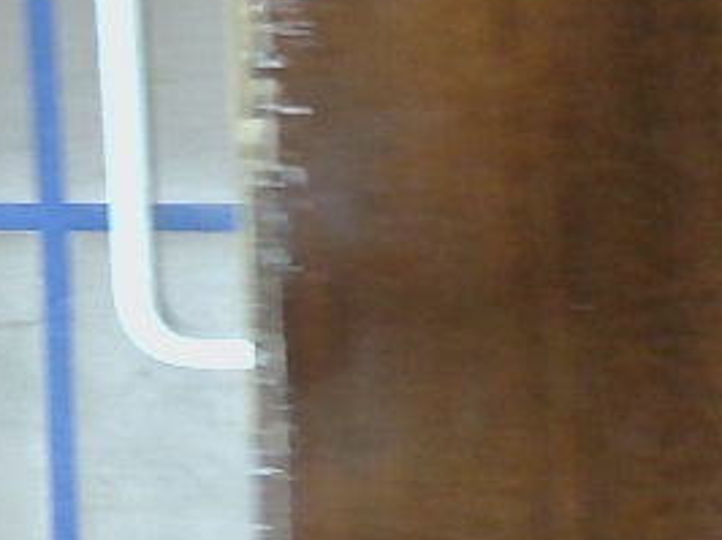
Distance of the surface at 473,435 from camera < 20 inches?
Yes
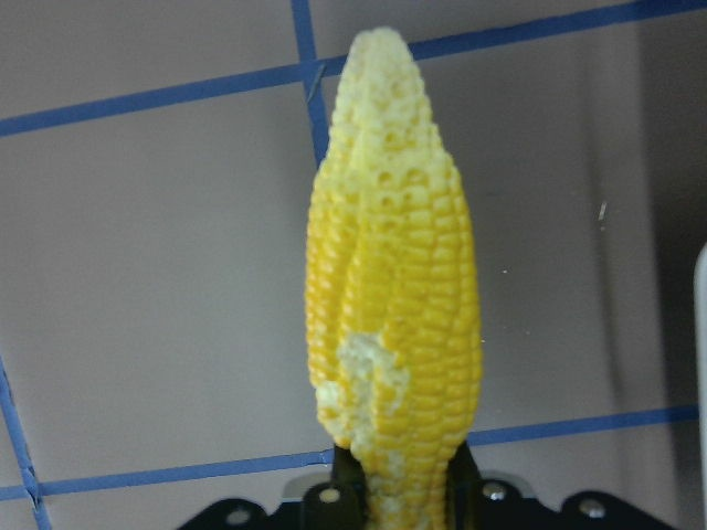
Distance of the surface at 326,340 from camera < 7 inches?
Yes
